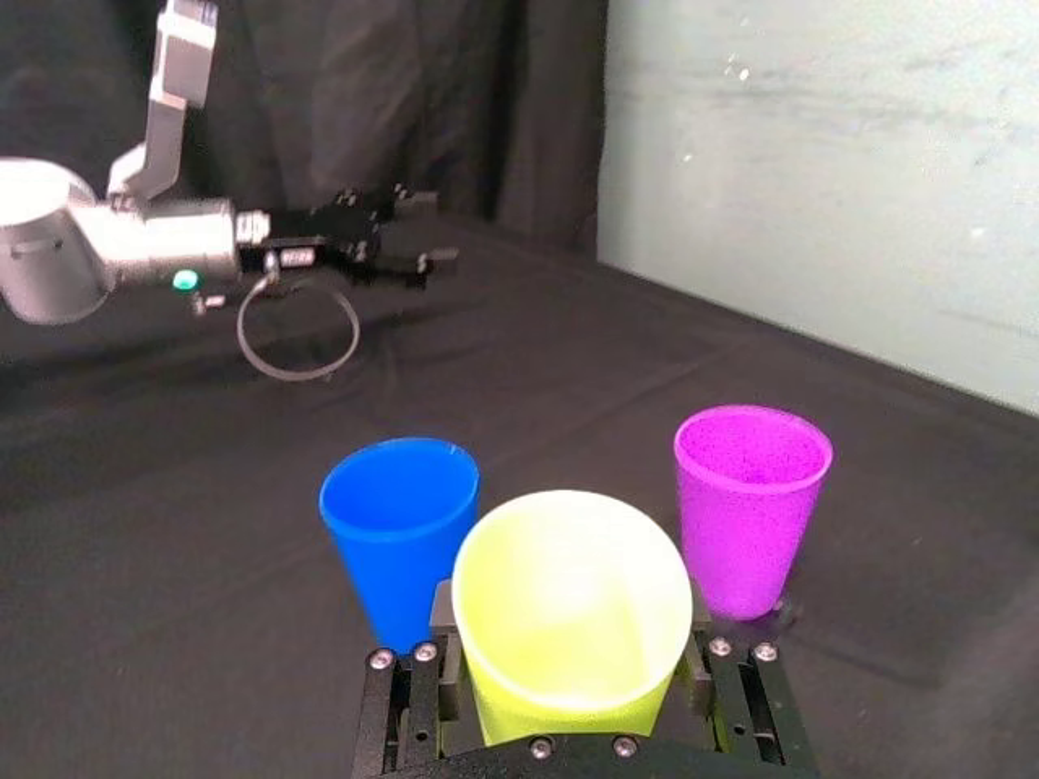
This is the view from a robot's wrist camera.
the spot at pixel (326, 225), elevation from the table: 125 millimetres
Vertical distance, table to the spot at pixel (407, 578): 60 millimetres
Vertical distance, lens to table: 241 millimetres
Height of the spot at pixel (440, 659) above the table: 123 millimetres
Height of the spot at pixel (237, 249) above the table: 119 millimetres
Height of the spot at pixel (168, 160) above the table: 181 millimetres
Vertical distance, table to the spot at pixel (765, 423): 76 millimetres
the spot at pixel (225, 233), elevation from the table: 131 millimetres
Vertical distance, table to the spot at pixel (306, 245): 116 millimetres
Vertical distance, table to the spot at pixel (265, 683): 0 millimetres
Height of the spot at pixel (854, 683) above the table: 0 millimetres
